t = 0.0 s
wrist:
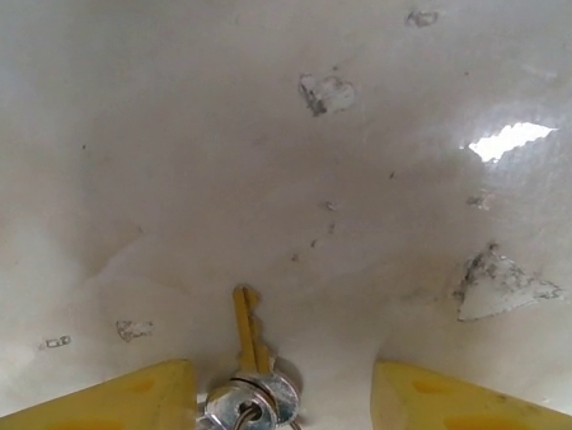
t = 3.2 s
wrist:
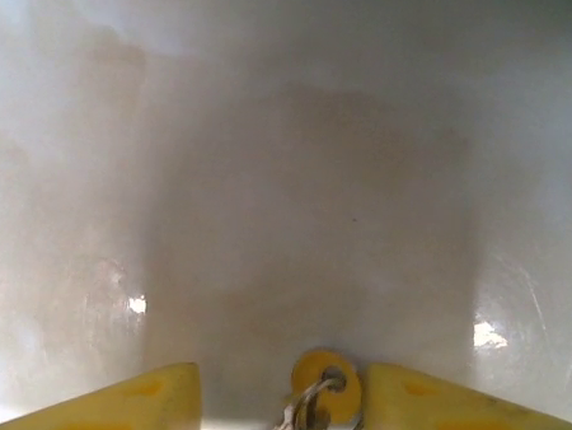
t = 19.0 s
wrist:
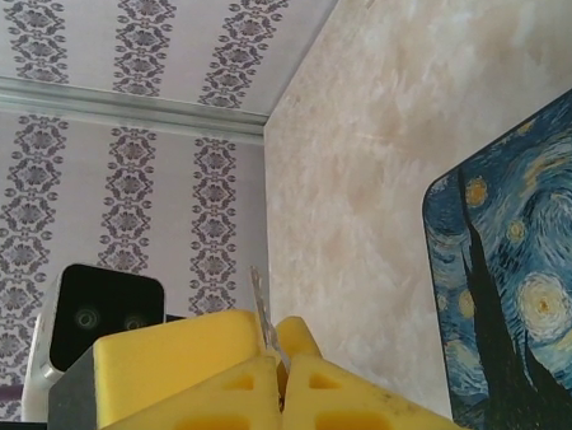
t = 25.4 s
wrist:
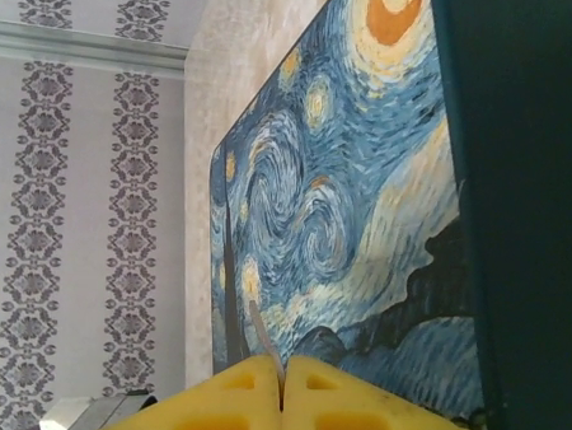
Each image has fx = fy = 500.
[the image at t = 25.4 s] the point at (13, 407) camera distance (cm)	65.1
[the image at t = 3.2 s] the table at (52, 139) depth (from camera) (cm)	8.8
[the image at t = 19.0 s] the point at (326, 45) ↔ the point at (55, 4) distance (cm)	33.9
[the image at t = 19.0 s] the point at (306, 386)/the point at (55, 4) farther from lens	point at (55, 4)
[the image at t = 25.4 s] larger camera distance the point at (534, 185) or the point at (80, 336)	point at (80, 336)
